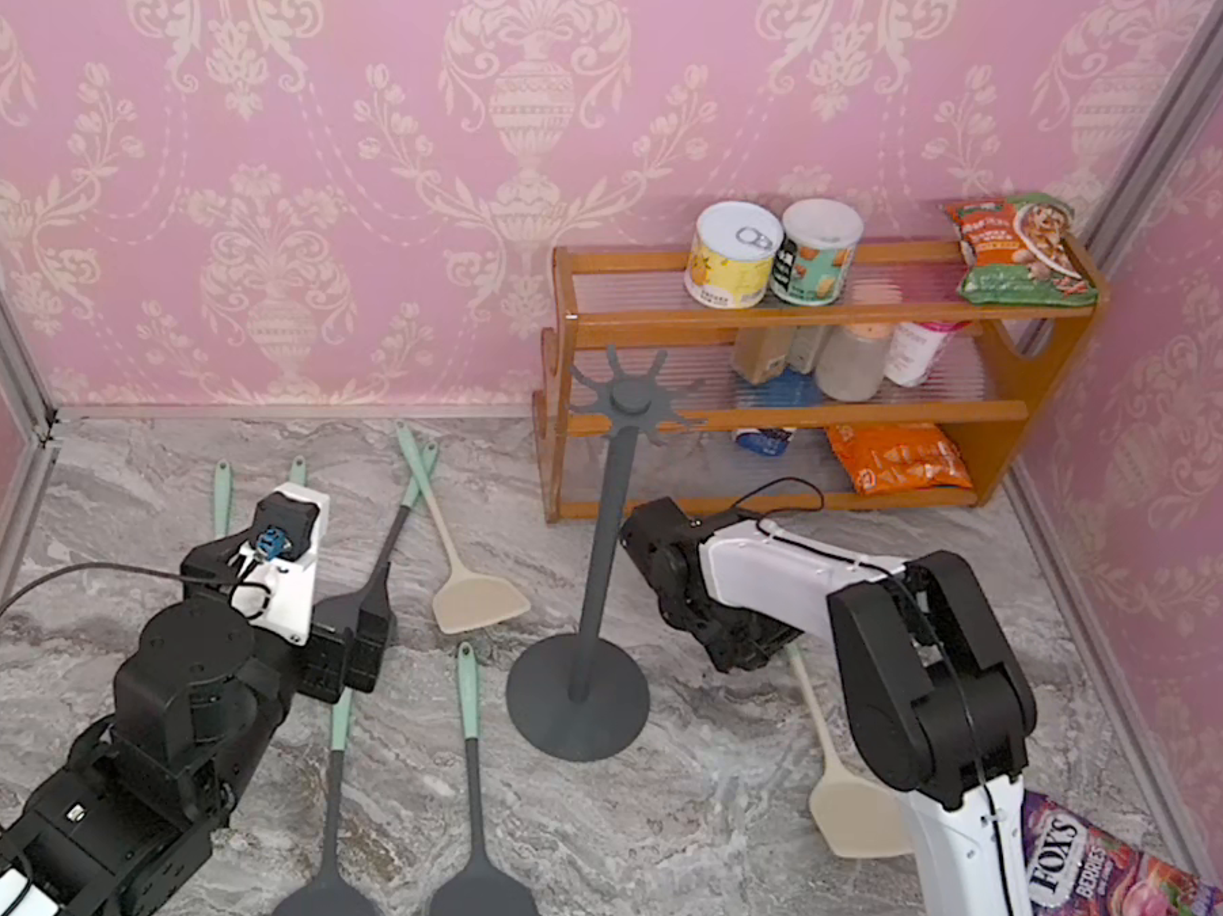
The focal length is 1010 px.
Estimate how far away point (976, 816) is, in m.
0.61
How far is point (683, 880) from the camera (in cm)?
87.5
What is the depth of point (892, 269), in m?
0.99
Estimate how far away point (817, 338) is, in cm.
101.3
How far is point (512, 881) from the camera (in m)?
0.87
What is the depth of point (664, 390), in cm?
68.4
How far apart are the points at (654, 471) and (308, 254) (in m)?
0.46
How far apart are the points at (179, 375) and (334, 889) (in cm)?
65.3
